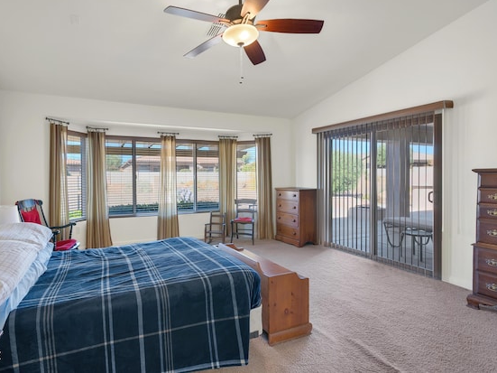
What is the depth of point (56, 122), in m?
3.999
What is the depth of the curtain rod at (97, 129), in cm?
457.0
